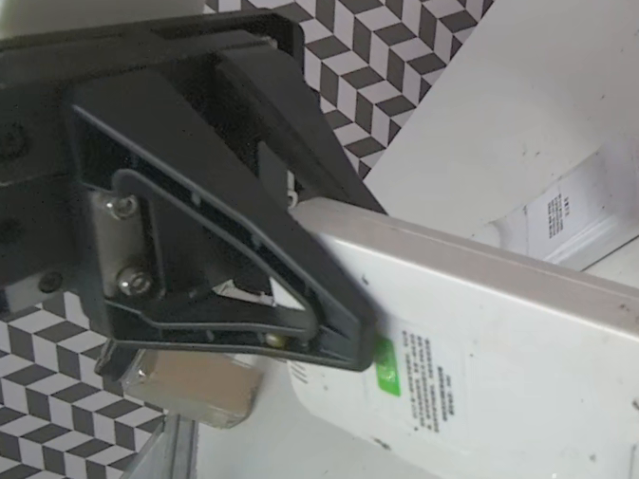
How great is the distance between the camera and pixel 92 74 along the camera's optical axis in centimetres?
16.6

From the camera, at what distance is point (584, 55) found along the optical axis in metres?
0.381

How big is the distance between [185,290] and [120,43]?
0.058 metres

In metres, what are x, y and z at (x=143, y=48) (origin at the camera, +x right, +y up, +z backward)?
(-0.037, 0.042, -0.175)

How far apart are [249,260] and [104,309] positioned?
1.48 inches

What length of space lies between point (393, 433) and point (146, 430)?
2.228ft

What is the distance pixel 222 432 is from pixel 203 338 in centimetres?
42.6

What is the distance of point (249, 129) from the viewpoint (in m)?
0.180

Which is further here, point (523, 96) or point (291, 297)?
point (523, 96)

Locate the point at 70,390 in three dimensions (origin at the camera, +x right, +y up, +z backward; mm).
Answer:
(-231, -146, -762)

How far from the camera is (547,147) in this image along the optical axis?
1.200ft

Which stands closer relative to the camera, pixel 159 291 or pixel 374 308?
pixel 374 308

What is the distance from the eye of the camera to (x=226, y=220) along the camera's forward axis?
15.9cm

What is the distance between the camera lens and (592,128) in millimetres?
332

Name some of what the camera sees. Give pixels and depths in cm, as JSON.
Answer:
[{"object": "remote control", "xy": [535, 404], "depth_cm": 11.7}]

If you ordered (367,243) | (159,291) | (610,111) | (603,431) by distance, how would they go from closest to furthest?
(603,431), (367,243), (159,291), (610,111)

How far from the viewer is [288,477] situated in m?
0.443

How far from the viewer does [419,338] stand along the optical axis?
0.451ft
